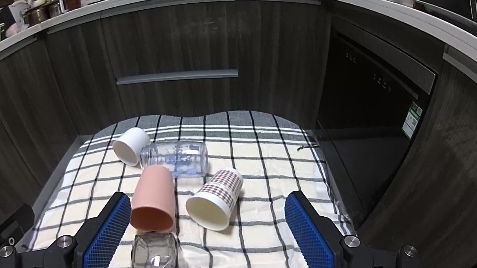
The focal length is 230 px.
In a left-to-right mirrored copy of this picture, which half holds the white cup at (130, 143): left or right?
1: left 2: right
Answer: 2
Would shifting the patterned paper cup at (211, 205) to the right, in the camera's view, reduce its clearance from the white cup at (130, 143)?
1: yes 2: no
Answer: 2
